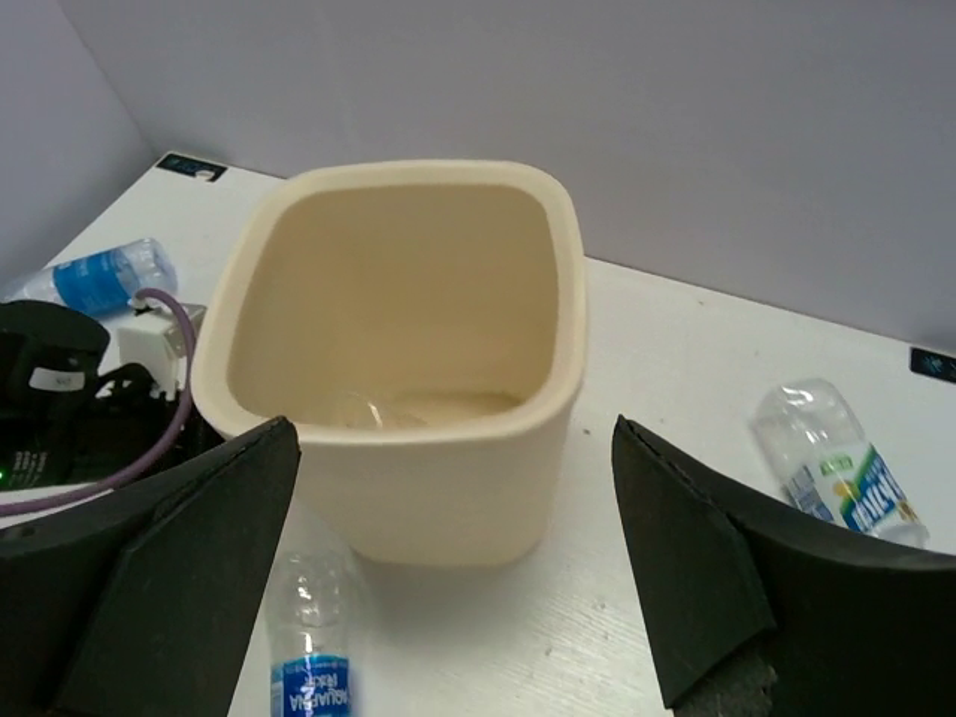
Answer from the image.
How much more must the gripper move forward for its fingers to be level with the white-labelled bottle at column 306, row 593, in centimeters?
It's 8.0 cm.

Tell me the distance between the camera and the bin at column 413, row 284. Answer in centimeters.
That's 45.5 cm.

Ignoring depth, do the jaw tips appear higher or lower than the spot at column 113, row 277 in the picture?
In the picture, the jaw tips appear lower than the spot at column 113, row 277.

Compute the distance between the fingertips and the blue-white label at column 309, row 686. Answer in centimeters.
It's 34.6 cm.

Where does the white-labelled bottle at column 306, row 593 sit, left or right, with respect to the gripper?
The answer is left.

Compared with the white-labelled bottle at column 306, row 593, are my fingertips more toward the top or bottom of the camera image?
The fingertips are closer to the top edge than the white-labelled bottle at column 306, row 593.

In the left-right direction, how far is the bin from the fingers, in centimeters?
Looks like 4.6 cm to the left.

